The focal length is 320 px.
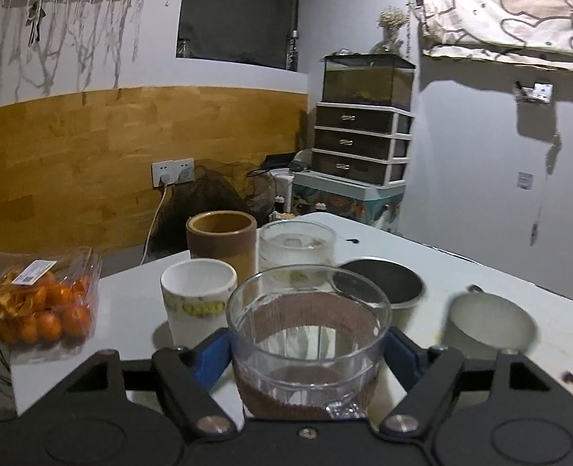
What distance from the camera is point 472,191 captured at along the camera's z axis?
1012 millimetres

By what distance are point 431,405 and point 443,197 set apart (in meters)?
1.195

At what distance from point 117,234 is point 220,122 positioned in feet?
1.841

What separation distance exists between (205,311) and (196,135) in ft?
3.320

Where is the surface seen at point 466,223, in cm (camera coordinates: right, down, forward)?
(65.9, -4.2, 105.2)

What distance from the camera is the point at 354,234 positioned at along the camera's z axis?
0.647m

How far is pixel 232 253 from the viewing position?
0.300m

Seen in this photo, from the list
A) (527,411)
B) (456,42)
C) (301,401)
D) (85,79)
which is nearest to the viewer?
(527,411)

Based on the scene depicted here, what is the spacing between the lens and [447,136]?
3.393 ft

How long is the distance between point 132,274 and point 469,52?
1.171 m

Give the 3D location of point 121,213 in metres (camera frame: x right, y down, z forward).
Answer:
(-0.556, -0.071, 0.977)

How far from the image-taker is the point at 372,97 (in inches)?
40.60

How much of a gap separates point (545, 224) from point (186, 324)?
3.702ft

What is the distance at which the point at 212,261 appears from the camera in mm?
276

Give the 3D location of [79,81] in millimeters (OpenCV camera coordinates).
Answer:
(-636, -467, 747)

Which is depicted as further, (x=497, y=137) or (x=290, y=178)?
(x=290, y=178)

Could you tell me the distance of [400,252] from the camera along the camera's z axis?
570mm

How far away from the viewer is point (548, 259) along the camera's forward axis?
0.834m

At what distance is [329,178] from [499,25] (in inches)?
33.87

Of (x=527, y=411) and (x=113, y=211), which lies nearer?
(x=527, y=411)

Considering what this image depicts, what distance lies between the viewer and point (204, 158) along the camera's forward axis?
1.162 metres

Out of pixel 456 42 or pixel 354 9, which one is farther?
pixel 354 9

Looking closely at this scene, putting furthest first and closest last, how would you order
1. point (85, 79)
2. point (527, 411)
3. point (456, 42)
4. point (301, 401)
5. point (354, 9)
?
1. point (354, 9)
2. point (456, 42)
3. point (85, 79)
4. point (301, 401)
5. point (527, 411)
